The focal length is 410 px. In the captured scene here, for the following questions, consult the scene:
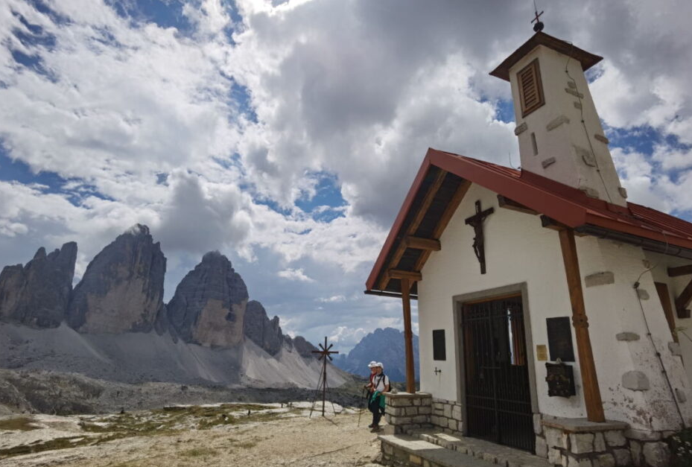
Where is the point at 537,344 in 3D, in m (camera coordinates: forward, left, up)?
(7.32, -3.44, -2.00)

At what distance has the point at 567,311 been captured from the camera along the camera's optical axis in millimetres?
6830

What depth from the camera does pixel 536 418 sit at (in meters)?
7.11

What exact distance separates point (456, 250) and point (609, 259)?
3543 millimetres

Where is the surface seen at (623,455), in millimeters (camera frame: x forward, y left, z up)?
(5513, -3743, -2998)

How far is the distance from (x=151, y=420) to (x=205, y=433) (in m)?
10.0

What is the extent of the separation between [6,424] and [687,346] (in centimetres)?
2629

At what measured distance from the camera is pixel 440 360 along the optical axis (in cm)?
962

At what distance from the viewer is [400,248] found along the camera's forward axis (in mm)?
10123

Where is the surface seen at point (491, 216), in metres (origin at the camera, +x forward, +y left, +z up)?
(8.72, -3.13, 0.37)

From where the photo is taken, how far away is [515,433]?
7.82 meters

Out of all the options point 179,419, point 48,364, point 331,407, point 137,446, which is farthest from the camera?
point 48,364

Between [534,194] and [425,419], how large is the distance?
19.9ft

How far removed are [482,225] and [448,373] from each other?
349 centimetres

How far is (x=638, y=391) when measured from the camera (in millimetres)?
5724

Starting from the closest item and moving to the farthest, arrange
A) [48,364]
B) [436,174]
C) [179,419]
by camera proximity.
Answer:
[436,174] → [179,419] → [48,364]

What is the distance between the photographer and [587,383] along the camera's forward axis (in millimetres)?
5921

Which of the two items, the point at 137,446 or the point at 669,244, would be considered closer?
the point at 669,244

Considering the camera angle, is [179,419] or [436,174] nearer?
[436,174]

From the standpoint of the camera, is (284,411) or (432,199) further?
(284,411)

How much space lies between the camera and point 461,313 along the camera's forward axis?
30.6 feet

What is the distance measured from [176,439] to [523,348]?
11.0m

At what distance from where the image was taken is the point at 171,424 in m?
19.4
